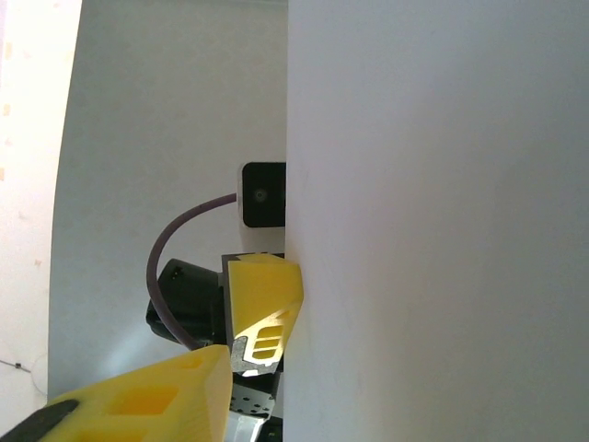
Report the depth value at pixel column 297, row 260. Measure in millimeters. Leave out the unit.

148

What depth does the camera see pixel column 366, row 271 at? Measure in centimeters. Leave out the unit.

8.6

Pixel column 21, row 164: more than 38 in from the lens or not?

Yes.

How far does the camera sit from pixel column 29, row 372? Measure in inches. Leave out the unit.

62.8

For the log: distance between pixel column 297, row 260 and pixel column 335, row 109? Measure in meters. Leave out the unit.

0.065

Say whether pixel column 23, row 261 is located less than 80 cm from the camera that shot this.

No.

